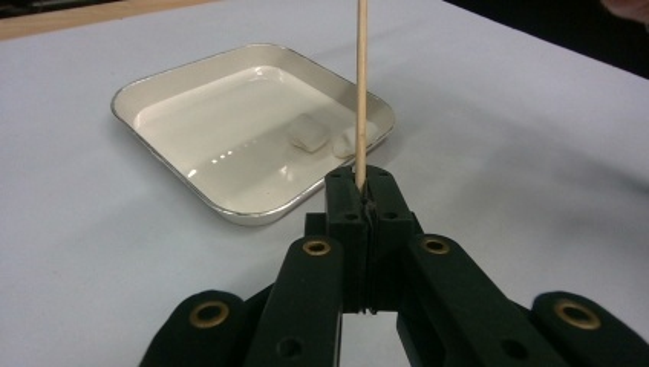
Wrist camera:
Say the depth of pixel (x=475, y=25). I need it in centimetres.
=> 43.5 centimetres
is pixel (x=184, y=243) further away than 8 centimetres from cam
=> yes
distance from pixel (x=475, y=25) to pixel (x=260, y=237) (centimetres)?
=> 42.0 centimetres
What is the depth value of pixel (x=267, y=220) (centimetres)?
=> 17.4 centimetres
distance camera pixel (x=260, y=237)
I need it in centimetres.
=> 17.8 centimetres
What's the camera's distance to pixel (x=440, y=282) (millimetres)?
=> 62 millimetres
